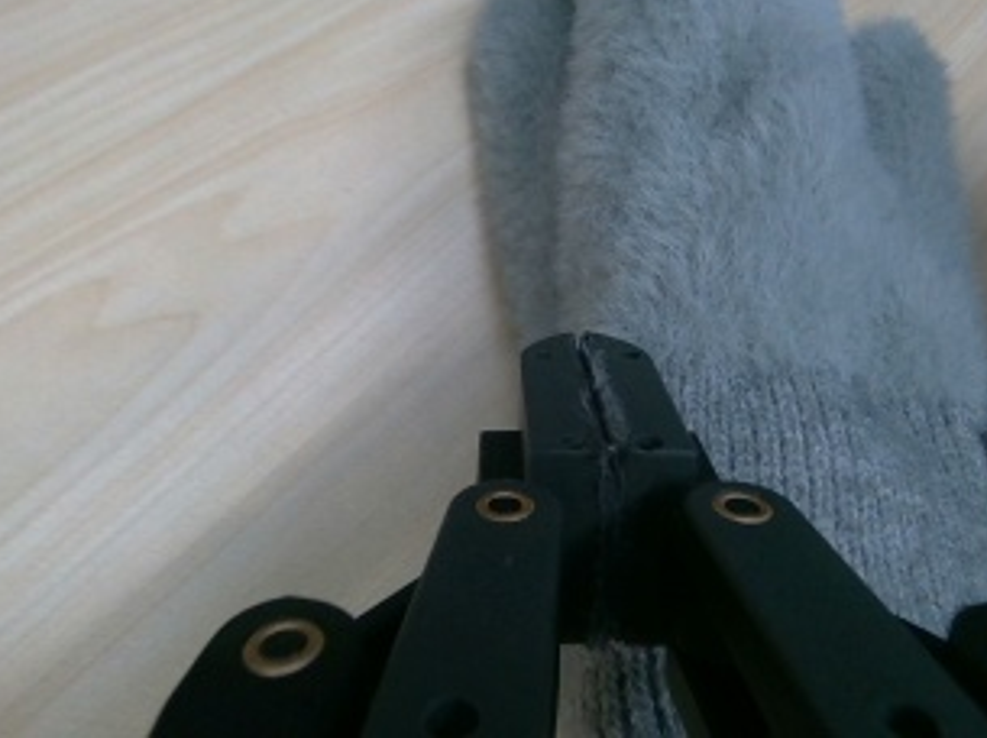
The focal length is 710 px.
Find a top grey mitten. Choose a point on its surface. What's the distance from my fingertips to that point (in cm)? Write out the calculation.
Where the fingertips would meet: pixel (577, 396), depth: about 11.4 cm
Top grey mitten: pixel (726, 199), depth: about 16.4 cm
Ahead = object depth - fingertip depth = 16.4 - 11.4 = 5.0 cm
Right of the fingertips: about 3.9 cm
Down from the fingertips: about -4.3 cm
Distance = sqrt(ahead^2 + right^2 + down^2) = sqrt(5.0^2 + 3.9^2 + (-4.3)^2) = 7.7 cm
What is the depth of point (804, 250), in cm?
16.0
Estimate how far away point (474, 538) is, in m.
0.067
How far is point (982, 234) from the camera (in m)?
0.233
